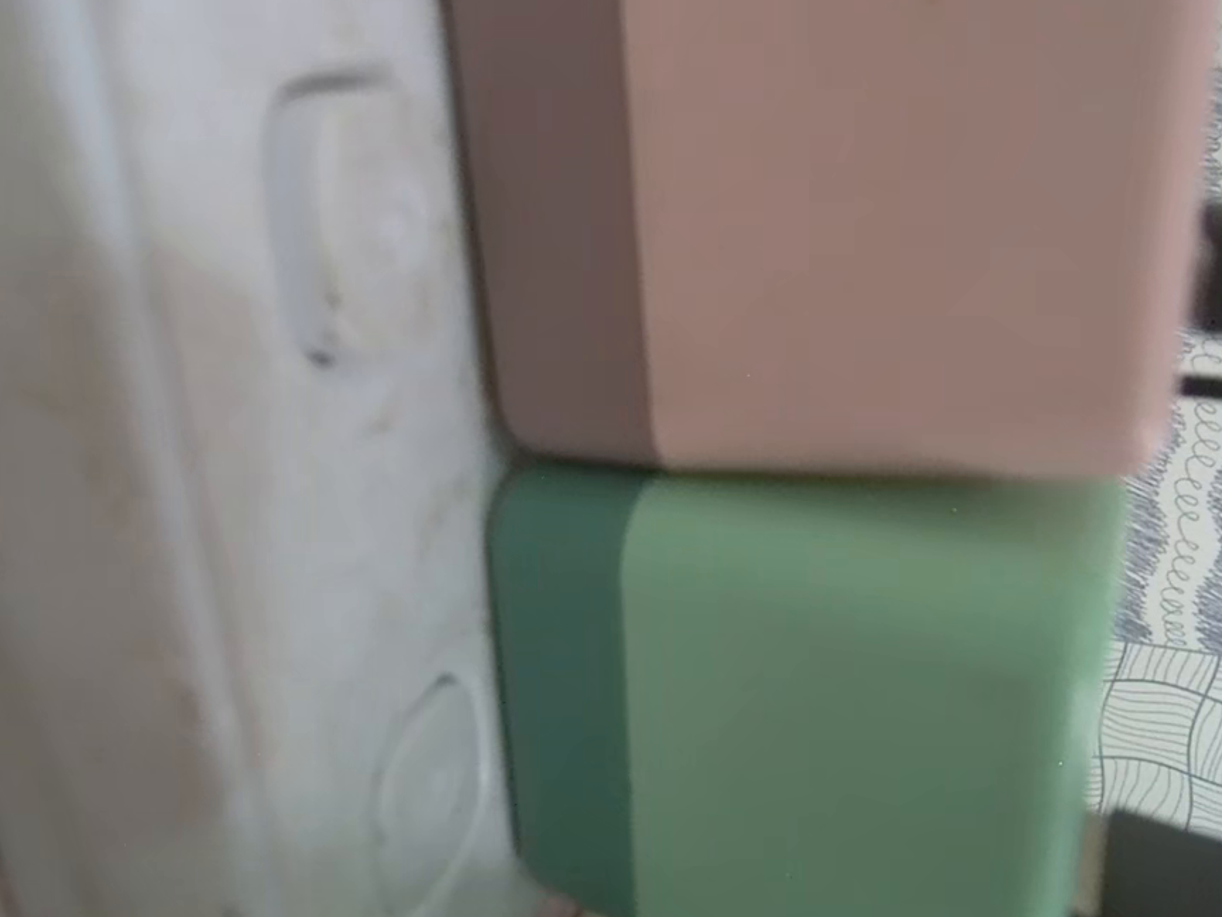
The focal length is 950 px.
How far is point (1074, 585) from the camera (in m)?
0.061
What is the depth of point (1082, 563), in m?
0.061
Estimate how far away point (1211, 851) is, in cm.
9.1
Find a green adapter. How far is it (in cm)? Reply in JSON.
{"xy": [813, 740], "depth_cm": 7.0}
